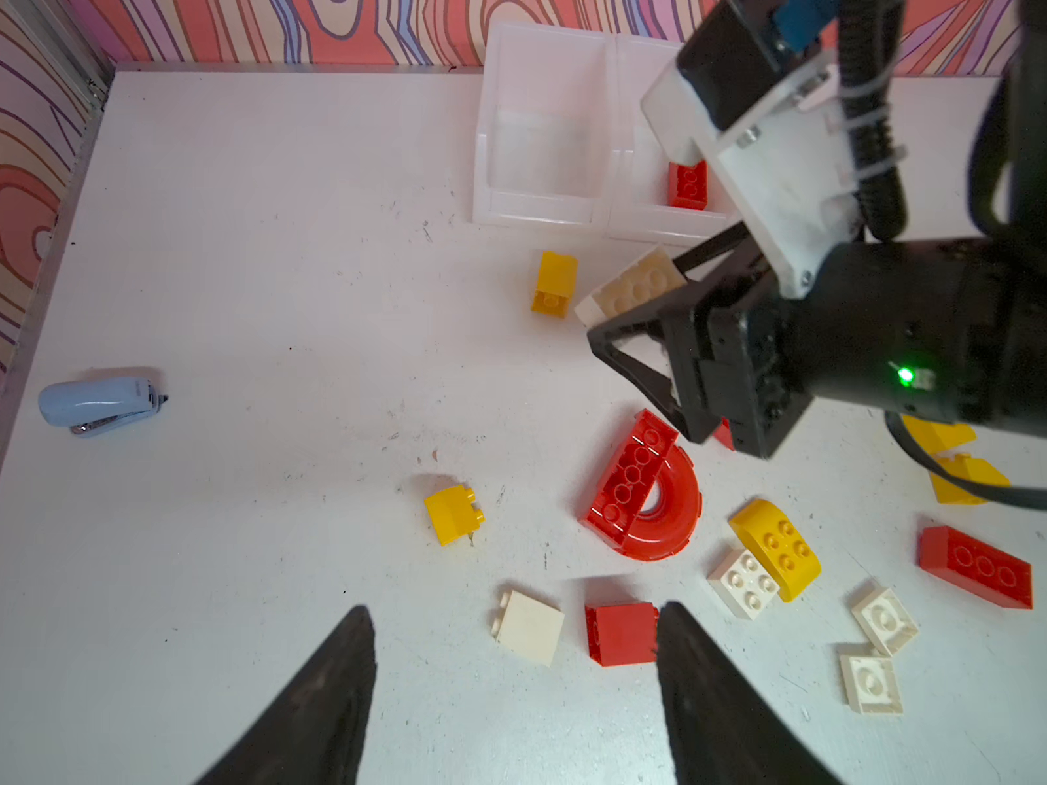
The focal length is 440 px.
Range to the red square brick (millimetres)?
278
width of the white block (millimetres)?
44
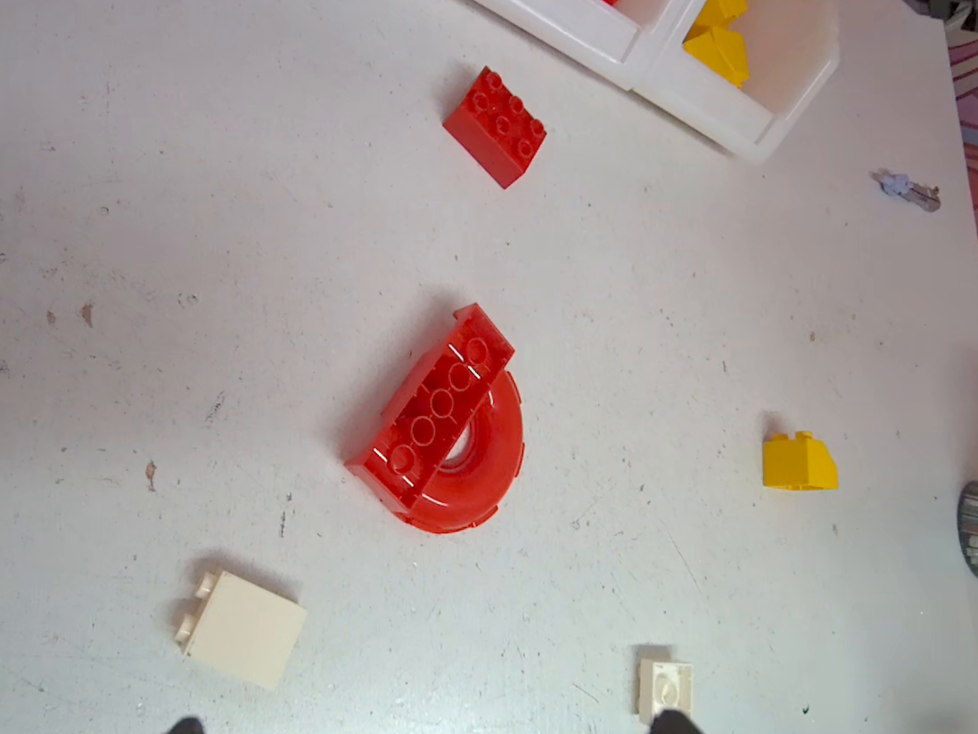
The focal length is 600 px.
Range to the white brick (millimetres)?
231
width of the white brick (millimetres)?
44
